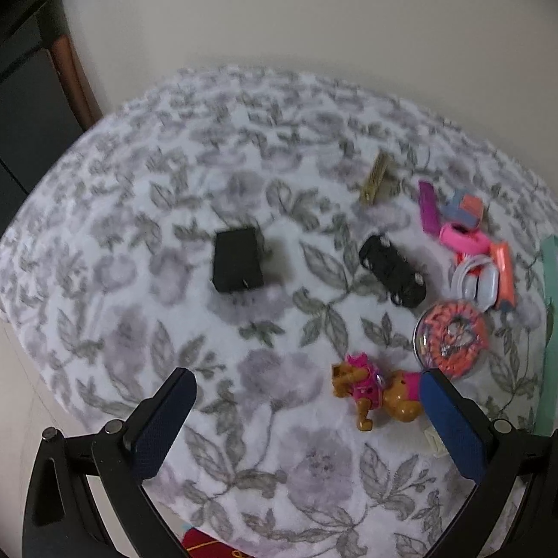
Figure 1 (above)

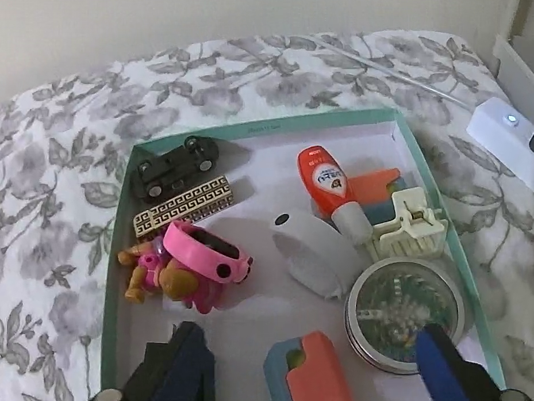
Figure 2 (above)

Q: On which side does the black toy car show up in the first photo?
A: right
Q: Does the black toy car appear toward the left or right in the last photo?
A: left
